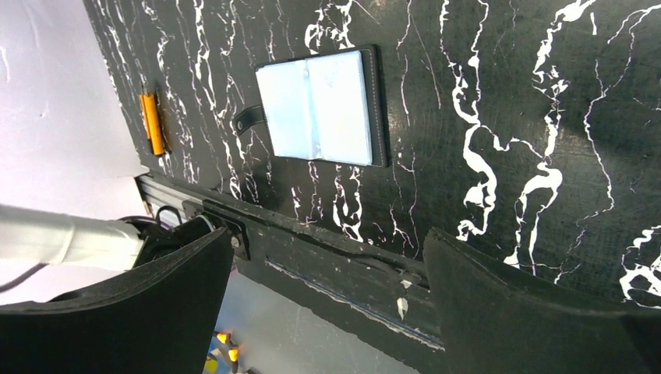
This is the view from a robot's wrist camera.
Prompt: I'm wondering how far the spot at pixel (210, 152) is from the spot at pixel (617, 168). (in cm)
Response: 47.2cm

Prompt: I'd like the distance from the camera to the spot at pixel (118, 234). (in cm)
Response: 45.4cm

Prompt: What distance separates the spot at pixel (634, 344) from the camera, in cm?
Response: 4.8cm

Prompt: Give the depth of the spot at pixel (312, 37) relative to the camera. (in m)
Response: 0.304m

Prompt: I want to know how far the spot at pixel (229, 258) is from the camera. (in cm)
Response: 14.3cm

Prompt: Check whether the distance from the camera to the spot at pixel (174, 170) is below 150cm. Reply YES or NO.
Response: YES

